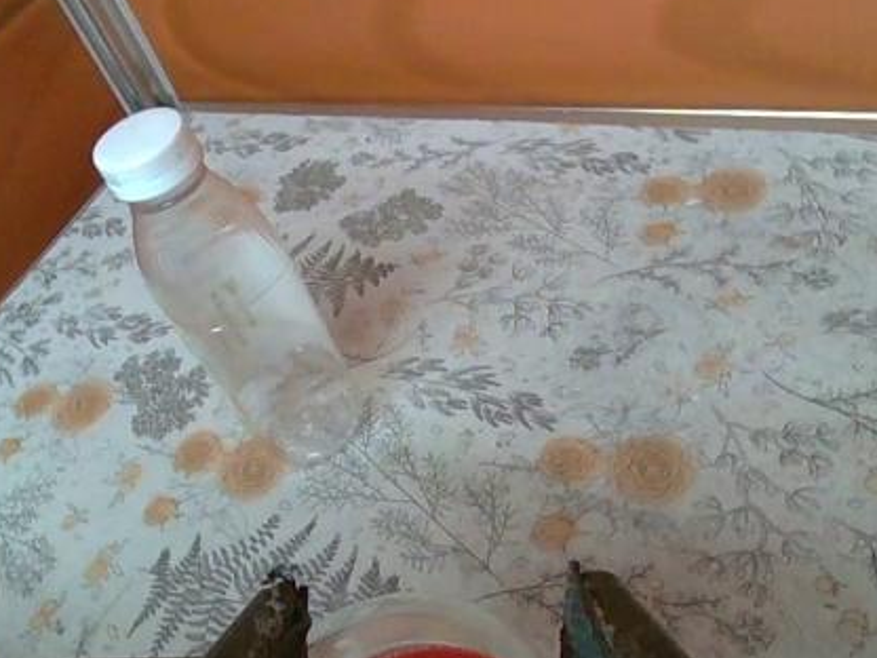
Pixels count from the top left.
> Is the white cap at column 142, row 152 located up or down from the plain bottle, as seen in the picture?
Up.
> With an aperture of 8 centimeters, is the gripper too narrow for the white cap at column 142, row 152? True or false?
False.
